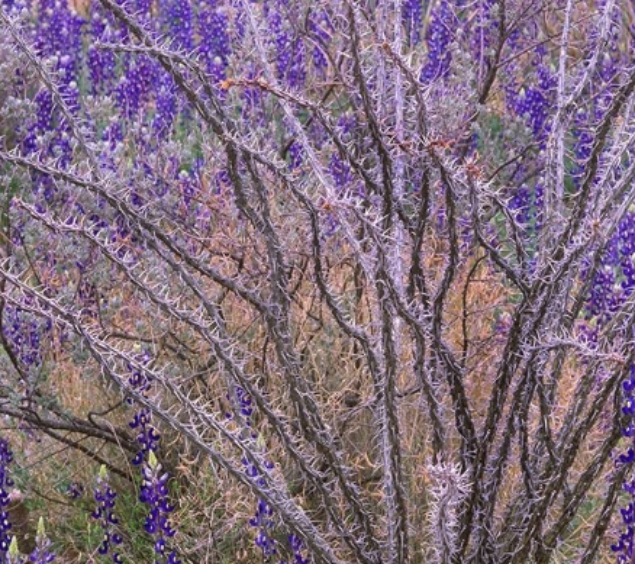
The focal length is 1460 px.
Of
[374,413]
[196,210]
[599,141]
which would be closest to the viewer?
[599,141]

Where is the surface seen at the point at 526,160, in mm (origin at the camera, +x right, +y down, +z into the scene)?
(858, -499, 5993)

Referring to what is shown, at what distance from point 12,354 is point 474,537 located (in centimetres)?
159

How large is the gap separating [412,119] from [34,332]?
157 centimetres

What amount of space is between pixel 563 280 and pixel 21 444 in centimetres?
228

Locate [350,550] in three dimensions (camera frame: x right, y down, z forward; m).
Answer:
(0.08, 0.67, 3.62)

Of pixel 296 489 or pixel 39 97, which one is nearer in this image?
pixel 296 489

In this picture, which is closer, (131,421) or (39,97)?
(131,421)

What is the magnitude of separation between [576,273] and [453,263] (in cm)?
47

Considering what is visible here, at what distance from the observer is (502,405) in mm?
3494

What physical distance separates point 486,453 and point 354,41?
3.64 ft

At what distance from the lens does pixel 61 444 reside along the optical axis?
476 cm

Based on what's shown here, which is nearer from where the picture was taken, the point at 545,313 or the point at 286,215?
the point at 545,313

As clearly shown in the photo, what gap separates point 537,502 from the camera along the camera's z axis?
3.31 m

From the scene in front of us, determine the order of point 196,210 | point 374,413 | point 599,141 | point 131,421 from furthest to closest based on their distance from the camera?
point 196,210 → point 131,421 → point 374,413 → point 599,141

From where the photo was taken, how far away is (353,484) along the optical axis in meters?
3.51

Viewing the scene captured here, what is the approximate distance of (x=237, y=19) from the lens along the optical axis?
5.09m

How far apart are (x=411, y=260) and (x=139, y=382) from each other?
2.74 feet

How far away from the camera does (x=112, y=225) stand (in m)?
4.80

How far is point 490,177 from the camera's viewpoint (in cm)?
498

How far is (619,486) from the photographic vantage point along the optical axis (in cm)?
318

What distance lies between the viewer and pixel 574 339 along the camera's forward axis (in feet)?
9.66

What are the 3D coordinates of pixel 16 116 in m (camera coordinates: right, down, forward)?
(-1.14, -0.62, 5.54)
